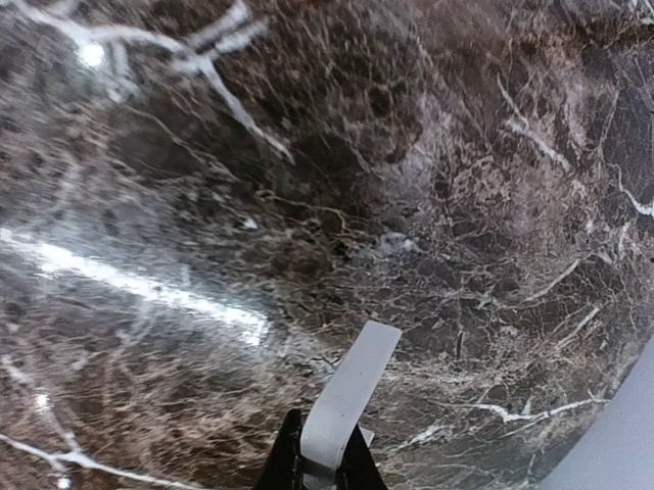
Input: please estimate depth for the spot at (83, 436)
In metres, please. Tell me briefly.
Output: 0.142 meters or so.
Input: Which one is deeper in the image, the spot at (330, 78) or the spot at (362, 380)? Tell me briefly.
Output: Probably the spot at (330, 78).
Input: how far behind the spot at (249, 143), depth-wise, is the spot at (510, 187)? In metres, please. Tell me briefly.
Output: 0.022 meters, approximately.
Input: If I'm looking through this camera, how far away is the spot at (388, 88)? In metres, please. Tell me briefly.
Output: Looks like 0.113 meters.
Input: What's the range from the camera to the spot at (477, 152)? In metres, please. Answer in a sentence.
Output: It's roughly 0.126 meters from the lens.
